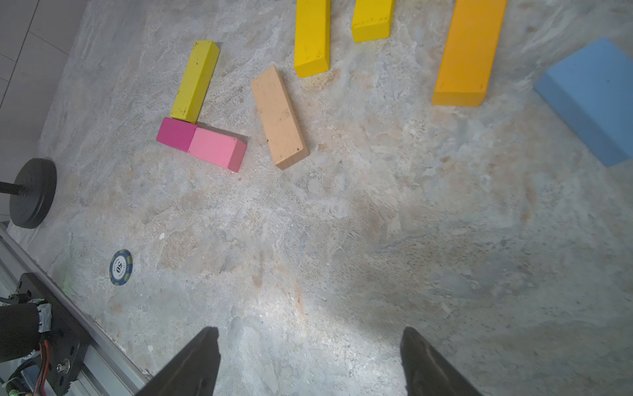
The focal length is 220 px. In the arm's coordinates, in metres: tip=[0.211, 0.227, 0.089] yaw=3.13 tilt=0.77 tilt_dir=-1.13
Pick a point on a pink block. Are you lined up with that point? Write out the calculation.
Pink block: pixel (214, 147)
Where the gripper would land if lowered vertically: (349, 304)
Error right in the image ≈ -0.128 m
Error up in the image ≈ 0.134 m
Image right, in the arm's axes = (cos(yaw), sin(yaw)) = (cos(3.13), sin(3.13)) = (-1.000, 0.012)
Image up, in the arm's axes = (-sin(yaw), cos(yaw)) = (-0.012, -1.000)
Move = error right × image right + error up × image up = -0.128 × (-1.000, 0.012) + 0.134 × (-0.012, -1.000) = (0.126, -0.136) m
Goal = tip + move = (0.211, 0.227) + (0.126, -0.136) = (0.337, 0.091) m
Length of the move = √(0.126² + (-0.136)²) = 0.185 m
Lined up (within 0.02 m)? 0.185 ≥ 0.02, so no
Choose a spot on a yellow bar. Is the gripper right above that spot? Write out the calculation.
Yellow bar: pixel (205, 52)
Where the gripper would land if lowered vertically: (349, 304)
Error right in the image ≈ -0.151 m
Error up in the image ≈ 0.246 m
Image right, in the arm's axes = (cos(yaw), sin(yaw)) = (cos(3.13), sin(3.13)) = (-1.000, 0.012)
Image up, in the arm's axes = (-sin(yaw), cos(yaw)) = (-0.012, -1.000)
Move = error right × image right + error up × image up = -0.151 × (-1.000, 0.012) + 0.246 × (-0.012, -1.000) = (0.148, -0.248) m
Goal = tip + move = (0.211, 0.227) + (0.148, -0.248) = (0.359, -0.021) m
Length of the move = √(0.148² + (-0.248)²) = 0.289 m
Lined up (within 0.02 m)? 0.289 ≥ 0.02, so no
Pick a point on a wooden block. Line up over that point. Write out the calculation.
Wooden block: pixel (288, 149)
Where the gripper would land if lowered vertically: (349, 304)
Error right in the image ≈ -0.043 m
Error up in the image ≈ 0.117 m
Image right, in the arm's axes = (cos(yaw), sin(yaw)) = (cos(3.13), sin(3.13)) = (-1.000, 0.012)
Image up, in the arm's axes = (-sin(yaw), cos(yaw)) = (-0.012, -1.000)
Move = error right × image right + error up × image up = -0.043 × (-1.000, 0.012) + 0.117 × (-0.012, -1.000) = (0.042, -0.118) m
Goal = tip + move = (0.211, 0.227) + (0.042, -0.118) = (0.253, 0.109) m
Length of the move = √(0.042² + (-0.118)²) = 0.125 m
Lined up before moving (within 0.02 m)? 0.125 ≥ 0.02, so no
